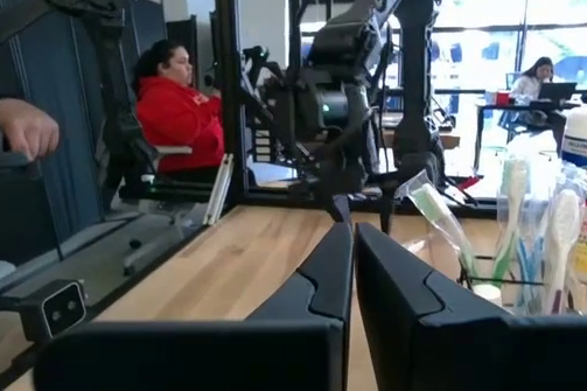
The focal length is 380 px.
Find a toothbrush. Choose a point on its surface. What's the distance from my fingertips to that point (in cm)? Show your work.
Where the fingertips would meet: pixel (359, 242), depth: about 10.9 cm
Toothbrush: pixel (515, 167), depth: about 28.1 cm
Ahead = object depth - fingertip depth = 28.1 - 10.9 = 17.2 cm
Right of the fingertips: about 13.3 cm
Down from the fingertips: about -2.6 cm
Total distance = sqrt(ahead^2 + right^2 + down^2) = sqrt(17.2^2 + 13.3^2 + (-2.6)^2) = 21.9 cm
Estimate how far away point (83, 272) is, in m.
2.198
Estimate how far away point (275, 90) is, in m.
0.411
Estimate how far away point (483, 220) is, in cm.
67.4
